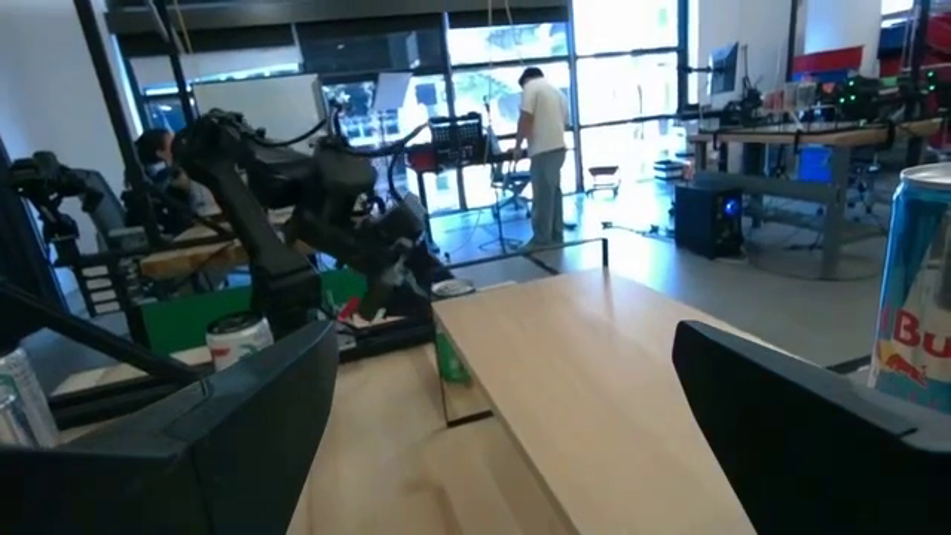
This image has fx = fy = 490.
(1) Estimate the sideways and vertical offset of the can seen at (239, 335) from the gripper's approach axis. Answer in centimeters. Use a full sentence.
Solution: In the end effector's frame, pointing the fingers straight at the can seen at (239, 335) calls for a shift of 23.2cm left and 16.6cm down.
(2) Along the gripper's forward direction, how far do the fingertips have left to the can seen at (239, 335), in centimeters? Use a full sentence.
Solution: The approach-axis offset between the TCP and the can seen at (239, 335) is 30.7cm.
